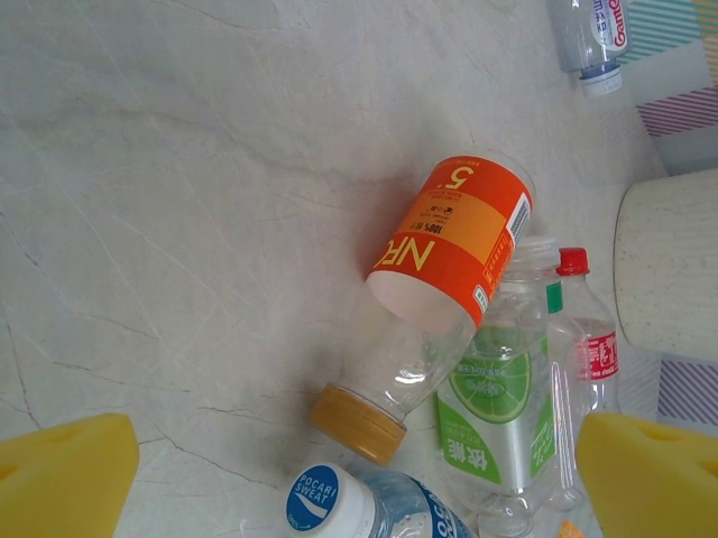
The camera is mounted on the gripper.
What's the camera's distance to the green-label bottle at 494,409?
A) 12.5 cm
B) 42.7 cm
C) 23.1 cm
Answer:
C)
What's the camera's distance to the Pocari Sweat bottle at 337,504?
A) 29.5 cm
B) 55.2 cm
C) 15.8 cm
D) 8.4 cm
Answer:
C)
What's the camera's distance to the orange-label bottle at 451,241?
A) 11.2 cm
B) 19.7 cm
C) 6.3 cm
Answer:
B)
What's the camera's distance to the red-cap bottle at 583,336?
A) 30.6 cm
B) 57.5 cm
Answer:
A)
